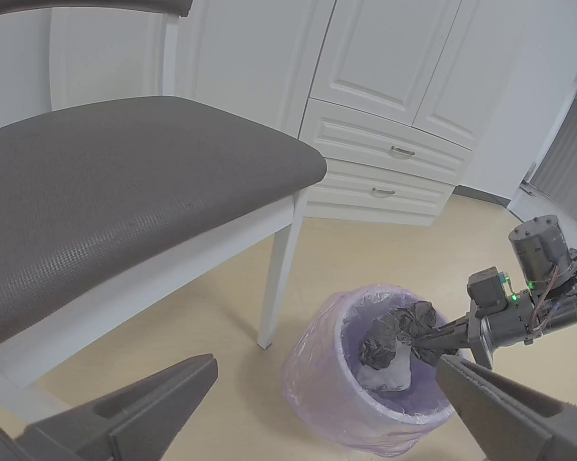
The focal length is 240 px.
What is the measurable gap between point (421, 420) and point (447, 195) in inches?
42.86

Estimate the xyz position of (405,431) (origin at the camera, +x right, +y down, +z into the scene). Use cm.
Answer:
(13.3, 24.2, 21.4)

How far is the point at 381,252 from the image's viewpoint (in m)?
0.889

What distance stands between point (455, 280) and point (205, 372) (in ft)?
3.393

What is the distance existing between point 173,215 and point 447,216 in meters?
1.591

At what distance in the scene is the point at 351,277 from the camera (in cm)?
75.3

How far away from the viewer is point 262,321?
0.466 m

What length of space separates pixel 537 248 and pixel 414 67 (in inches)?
30.04

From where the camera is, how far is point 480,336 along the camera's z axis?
191 mm

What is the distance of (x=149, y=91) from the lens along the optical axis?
0.598 meters

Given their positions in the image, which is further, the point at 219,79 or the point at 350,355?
the point at 219,79

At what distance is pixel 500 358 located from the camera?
539 mm

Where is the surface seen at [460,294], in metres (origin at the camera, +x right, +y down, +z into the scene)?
(0.655, 0.244, 0.771)

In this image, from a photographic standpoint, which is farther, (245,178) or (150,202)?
(245,178)

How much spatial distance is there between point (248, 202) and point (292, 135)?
640 millimetres

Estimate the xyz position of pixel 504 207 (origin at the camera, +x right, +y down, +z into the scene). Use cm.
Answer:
(222.0, -26.8, 192.9)

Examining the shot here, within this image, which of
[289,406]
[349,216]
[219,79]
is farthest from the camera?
[349,216]

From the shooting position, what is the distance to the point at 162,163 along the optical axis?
0.180 m

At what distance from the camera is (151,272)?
0.558 feet

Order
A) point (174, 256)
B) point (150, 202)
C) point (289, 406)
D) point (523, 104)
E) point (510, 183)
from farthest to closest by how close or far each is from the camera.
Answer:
point (510, 183), point (523, 104), point (289, 406), point (174, 256), point (150, 202)

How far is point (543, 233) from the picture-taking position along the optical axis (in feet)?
0.497

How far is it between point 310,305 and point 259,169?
510 millimetres

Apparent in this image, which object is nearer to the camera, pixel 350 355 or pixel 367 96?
pixel 350 355
